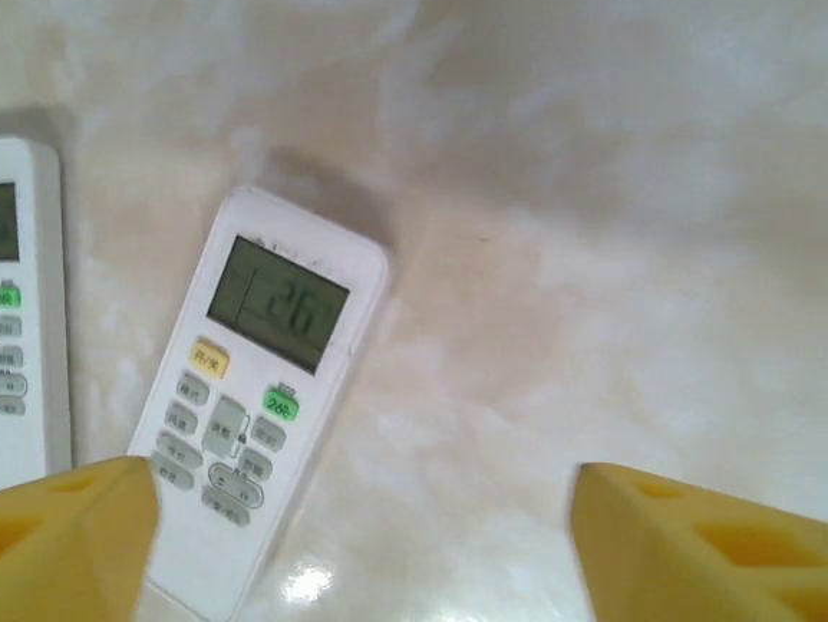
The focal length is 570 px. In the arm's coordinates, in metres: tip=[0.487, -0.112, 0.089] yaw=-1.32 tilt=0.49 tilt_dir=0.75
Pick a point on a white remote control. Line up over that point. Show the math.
White remote control: pixel (287, 288)
Where the gripper would land: (428, 392)
Gap right in the picture ≈ -0.037 m
Gap up in the picture ≈ 0.031 m
Picture right, in the arm's axes = (cos(yaw), sin(yaw)) = (cos(-1.32), sin(-1.32)) = (0.248, -0.969)
Picture up, in the arm's axes = (-sin(yaw), cos(yaw)) = (0.969, 0.248)
Move = gap right · picture right + gap up · picture up = -0.037 · (0.248, -0.969) + 0.031 · (0.969, 0.248) = (0.021, 0.044) m
New position = tip + move = (0.487, -0.112) + (0.021, 0.044) = (0.508, -0.068) m
Length of the move = √(0.021² + 0.044²) = 0.049 m
Already lined up (within 0.02 m)? 0.049 ≥ 0.02, so no
